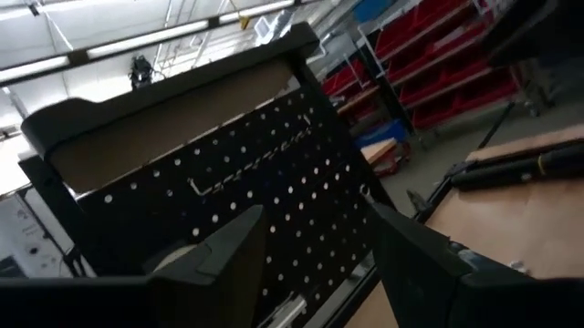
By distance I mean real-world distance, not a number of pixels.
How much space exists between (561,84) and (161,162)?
372.8 cm

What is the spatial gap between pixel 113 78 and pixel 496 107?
188.62 inches

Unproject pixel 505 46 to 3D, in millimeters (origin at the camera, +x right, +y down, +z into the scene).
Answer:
(182, -103, 250)

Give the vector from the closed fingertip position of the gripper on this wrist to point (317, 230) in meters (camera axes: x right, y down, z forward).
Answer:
(0.029, 0.087, 0.383)

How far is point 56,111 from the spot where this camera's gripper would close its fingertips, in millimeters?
293

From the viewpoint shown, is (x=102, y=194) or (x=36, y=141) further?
(x=102, y=194)

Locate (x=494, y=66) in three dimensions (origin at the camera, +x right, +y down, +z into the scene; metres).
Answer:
(0.181, -0.090, 0.264)

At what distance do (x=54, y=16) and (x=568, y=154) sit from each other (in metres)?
3.875

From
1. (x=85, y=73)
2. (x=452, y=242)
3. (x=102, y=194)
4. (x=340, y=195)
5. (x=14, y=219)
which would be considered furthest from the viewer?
(x=14, y=219)

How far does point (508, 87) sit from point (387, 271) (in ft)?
11.623

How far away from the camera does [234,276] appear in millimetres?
65

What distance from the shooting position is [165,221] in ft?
1.261

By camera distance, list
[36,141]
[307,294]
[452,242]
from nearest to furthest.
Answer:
1. [452,242]
2. [36,141]
3. [307,294]

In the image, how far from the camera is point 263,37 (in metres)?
4.805

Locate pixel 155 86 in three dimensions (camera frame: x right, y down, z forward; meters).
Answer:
(-0.152, -0.089, 0.323)

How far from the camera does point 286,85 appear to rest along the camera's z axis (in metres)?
0.552

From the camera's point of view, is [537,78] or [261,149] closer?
[261,149]

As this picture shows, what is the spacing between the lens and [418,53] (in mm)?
3328

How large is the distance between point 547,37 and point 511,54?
0.024 meters

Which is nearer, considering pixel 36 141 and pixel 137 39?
pixel 36 141

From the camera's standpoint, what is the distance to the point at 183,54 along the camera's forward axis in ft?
14.859

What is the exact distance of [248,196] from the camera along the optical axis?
452 mm

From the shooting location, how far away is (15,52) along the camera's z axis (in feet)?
9.594

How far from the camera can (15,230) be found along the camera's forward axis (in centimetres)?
420.1

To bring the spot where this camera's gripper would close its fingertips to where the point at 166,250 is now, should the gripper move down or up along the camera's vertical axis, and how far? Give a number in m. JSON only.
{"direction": "down", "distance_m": 0.087}

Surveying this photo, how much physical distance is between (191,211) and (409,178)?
2.957m

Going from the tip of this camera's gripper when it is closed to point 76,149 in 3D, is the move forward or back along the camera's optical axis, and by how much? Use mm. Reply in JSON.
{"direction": "forward", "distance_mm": 187}
